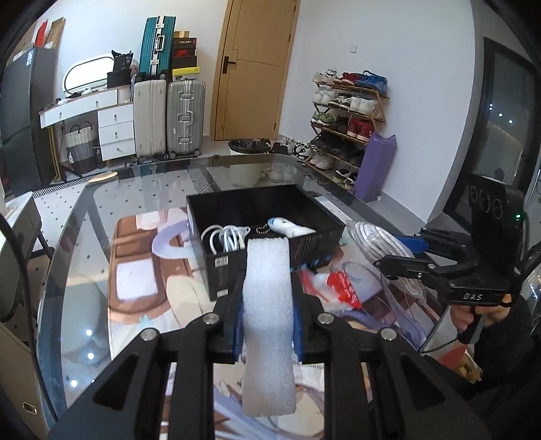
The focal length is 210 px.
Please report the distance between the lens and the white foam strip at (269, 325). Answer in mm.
~90mm.
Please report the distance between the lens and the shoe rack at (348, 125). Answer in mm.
~1482mm.
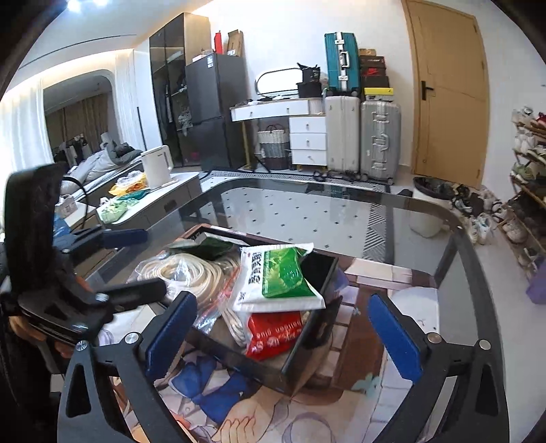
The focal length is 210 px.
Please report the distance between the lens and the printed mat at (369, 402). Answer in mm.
~130mm.
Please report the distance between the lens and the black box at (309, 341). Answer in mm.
~140mm.
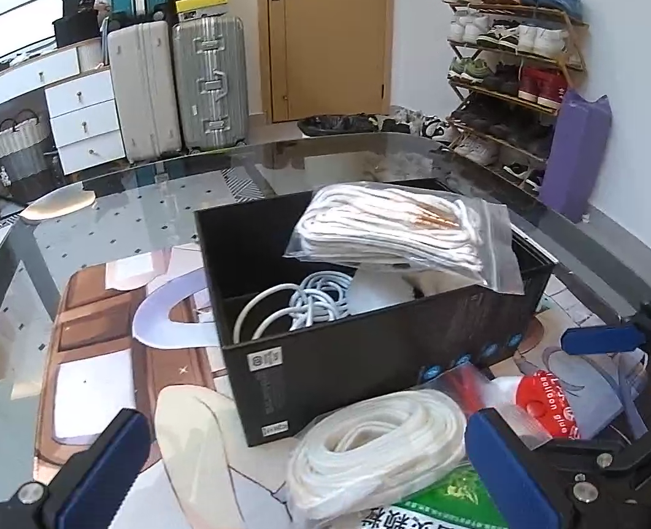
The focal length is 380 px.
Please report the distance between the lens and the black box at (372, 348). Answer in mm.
~155mm.
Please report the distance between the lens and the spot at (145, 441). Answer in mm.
~93mm.
